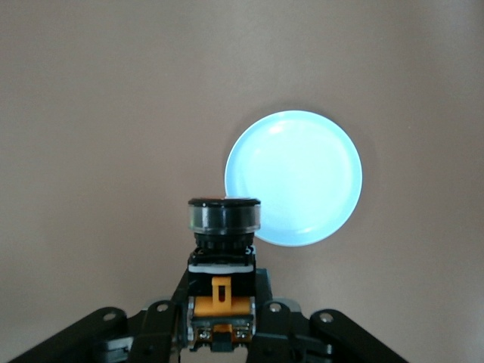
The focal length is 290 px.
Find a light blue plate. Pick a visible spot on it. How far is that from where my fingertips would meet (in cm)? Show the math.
Where the fingertips would meet: pixel (226, 295), depth: about 16.4 cm
Light blue plate: pixel (295, 160), depth: about 41.0 cm
Forward = object depth - fingertip depth = 41.0 - 16.4 = 24.6 cm
Right of the fingertips: about 8.1 cm
Down from the fingertips: about -9.6 cm
Total distance = sqrt(forward^2 + right^2 + down^2) = sqrt(24.6^2 + 8.1^2 + (-9.6)^2) = 27.6 cm
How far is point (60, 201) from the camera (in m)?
0.436
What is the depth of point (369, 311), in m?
0.444
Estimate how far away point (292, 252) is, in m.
0.435
